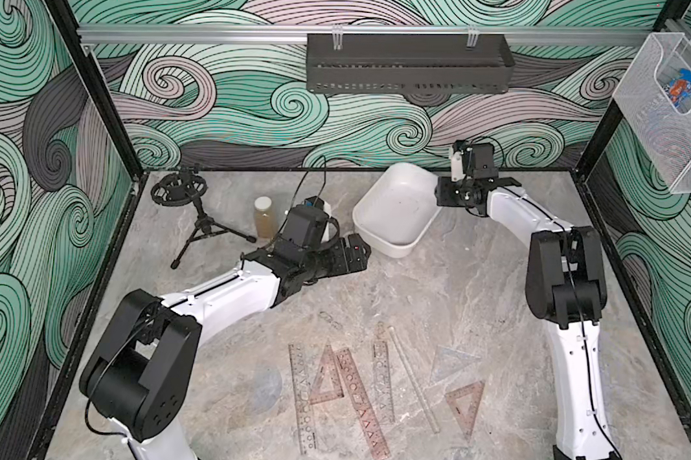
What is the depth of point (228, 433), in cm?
82.4
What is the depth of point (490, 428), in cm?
83.0
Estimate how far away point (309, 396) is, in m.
0.861
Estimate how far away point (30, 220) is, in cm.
85.6
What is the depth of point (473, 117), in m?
1.166
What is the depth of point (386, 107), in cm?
113.4
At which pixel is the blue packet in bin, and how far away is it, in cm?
(686, 82), 85.0 cm
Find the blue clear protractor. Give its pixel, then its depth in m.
(267, 383), 0.883 m
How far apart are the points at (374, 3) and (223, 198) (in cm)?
57.7
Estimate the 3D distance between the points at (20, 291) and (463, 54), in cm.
94.8
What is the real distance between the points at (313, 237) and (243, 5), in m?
0.523
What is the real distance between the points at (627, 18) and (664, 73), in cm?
13.7
